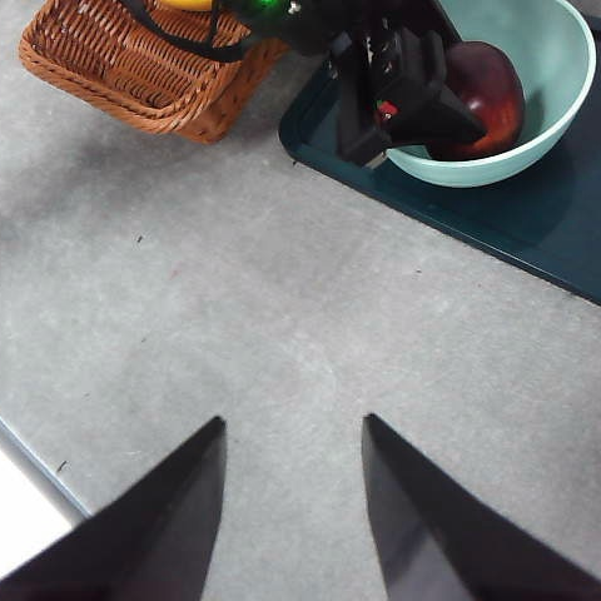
Question: what move, relative to the hand itself, reaches the dark tray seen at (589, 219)
Use a full sentence.
Answer: Along the gripper's own axes, the dark tray is offset from the fingertips by 15.9 centimetres to the right, 0.2 centimetres up and 19.5 centimetres forward.

Question: Fingertips: closer than 70 centimetres to the teal bowl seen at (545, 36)? Write 1 for yes and 0 for no.
Answer: 1

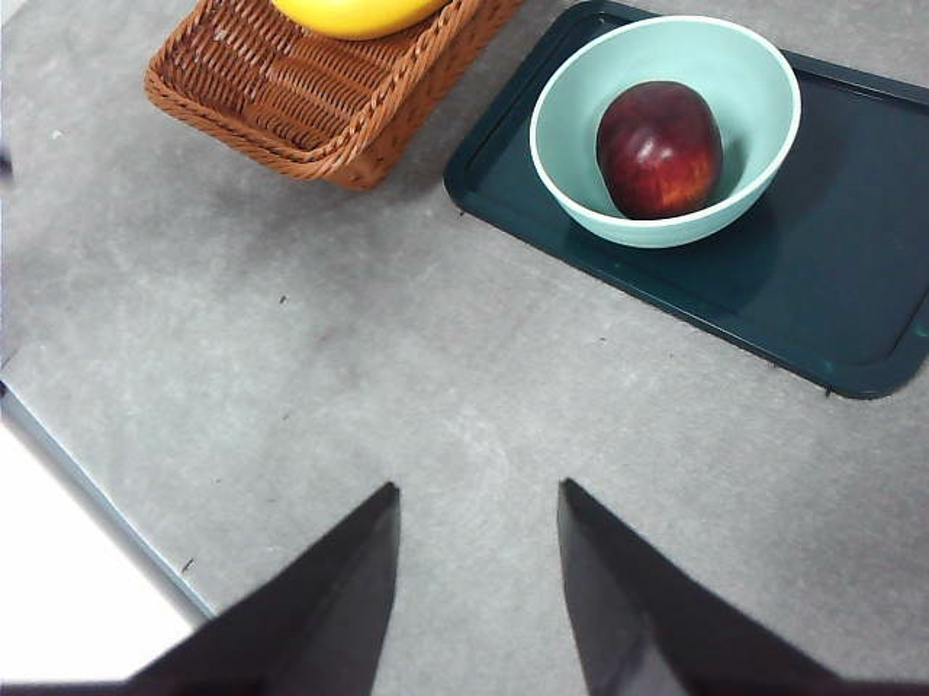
Question: what move, relative to the hand itself, reaches the teal bowl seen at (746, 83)
Use a full sentence.
Answer: Along the gripper's own axes, the teal bowl is offset from the fingertips by 13.1 centimetres to the right, 7.6 centimetres up and 23.9 centimetres forward.

Question: Fingertips: closer than 50 centimetres to the dark tray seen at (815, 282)? Write 1 for yes and 0 for no.
Answer: 1

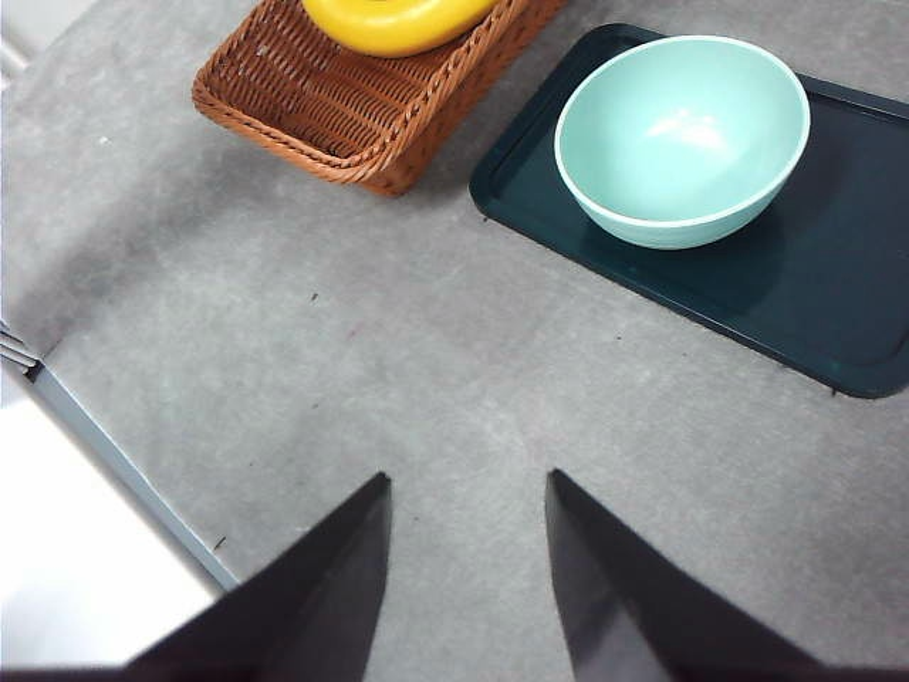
Question: what move, relative to the hand itself, reaches the teal bowl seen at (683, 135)
Use a full sentence.
Answer: Along the gripper's own axes, the teal bowl is offset from the fingertips by 12.6 centimetres to the right, 4.7 centimetres up and 28.5 centimetres forward.

Question: Fingertips: closer than 40 centimetres to the dark tray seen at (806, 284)? Write 1 for yes and 0 for no.
Answer: 1

